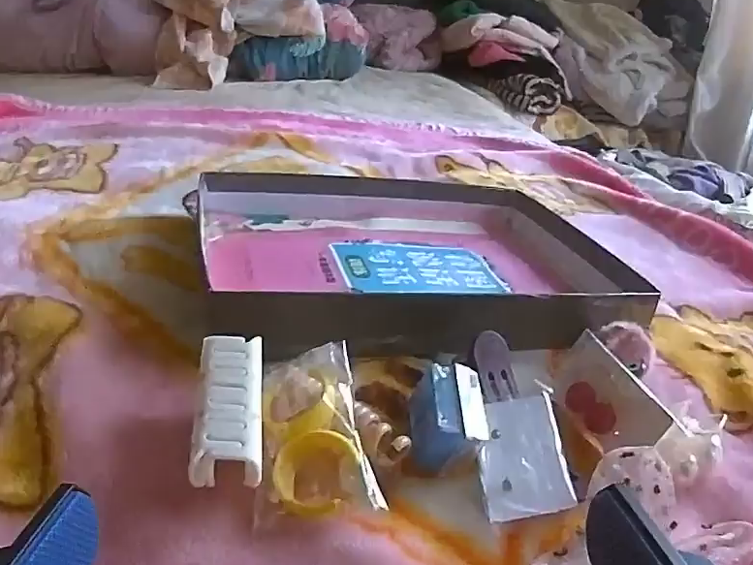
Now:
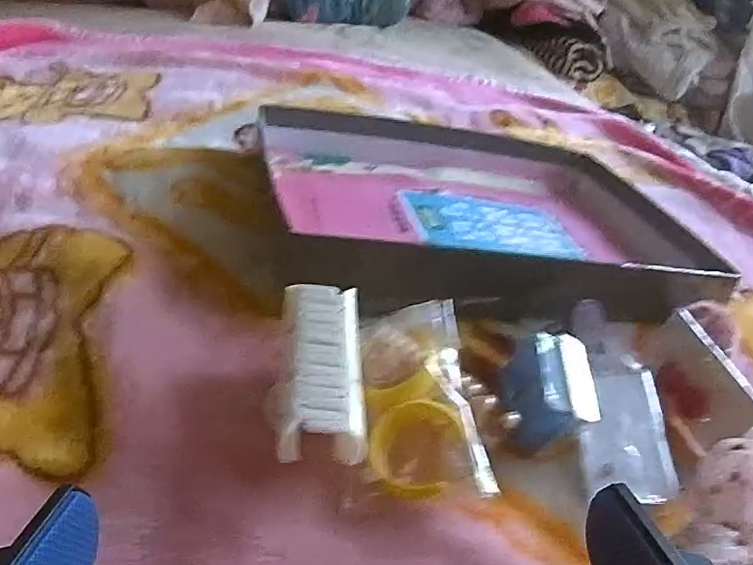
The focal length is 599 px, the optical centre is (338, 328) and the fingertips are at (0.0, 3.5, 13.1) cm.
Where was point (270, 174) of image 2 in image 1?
[205, 239]
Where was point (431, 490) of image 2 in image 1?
[328, 508]
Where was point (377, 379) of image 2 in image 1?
[285, 414]
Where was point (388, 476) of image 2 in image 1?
[291, 497]
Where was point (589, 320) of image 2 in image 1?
[491, 349]
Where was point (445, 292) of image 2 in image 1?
[347, 334]
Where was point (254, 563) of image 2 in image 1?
out of view
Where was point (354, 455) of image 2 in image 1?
[255, 479]
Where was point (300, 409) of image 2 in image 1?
[207, 441]
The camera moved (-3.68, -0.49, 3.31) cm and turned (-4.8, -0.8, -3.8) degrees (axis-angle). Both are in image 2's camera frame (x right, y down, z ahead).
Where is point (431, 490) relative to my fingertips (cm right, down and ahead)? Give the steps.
Match in image 1: (328, 508)
Lens distortion: small
Corrected for the turn = (328, 508) rotated by (4.8, 0.8, 3.8) degrees = (326, 454)
Shift in x = 326 - 431 = -105 px
Pixels from centre = 326 - 338 = -12 px
Depth = (focal length * move right - pixels from centre * move ahead) / shift = (599 * (-3.68) - (-12) * 3.31) / (-105) = (-2204.32 - (-39.72)) / (-105) = -2164.6 / (-105) = 20.6 cm
Right of the camera: about 3.3 cm
Down from the camera: about 5.8 cm
Offset = (right, down, depth) - fingertips = (3.3, 5.8, 20.6) - (0.0, 3.5, 13.1) = (3.3, 2.3, 7.5) cm
If I closed now, would that point be between the fingertips? no
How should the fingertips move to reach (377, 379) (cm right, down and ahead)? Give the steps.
Match in image 1: (285, 414)
Lens distortion: small
Corrected for the turn = (285, 414) rotated by (4.8, 0.8, 3.8) degrees = (290, 360)
Shift in x = 290 - 377 = -87 px
Pixels from centre = 290 - 338 = -48 px
Depth = (focal length * move right - pixels from centre * move ahead) / shift = (599 * (-3.68) - (-48) * 3.31) / (-87) = (-2204.32 - (-158.88)) / (-87) = -2045.44 / (-87) = 23.5 cm
Right of the camera = (x - centre x) * depth / focal length = (377 - 338) * 23.5 / 599 = 1.5 cm
Down from the camera = (y - centre y) * depth / focal length = (379 - 328) * 23.5 / 599 = 2.0 cm
Offset = (right, down, depth) - fingertips = (1.5, 2.0, 23.5) - (0.0, 3.5, 13.1) = (1.5, -1.5, 10.4) cm
If I closed now, would that point be between the fingertips? no
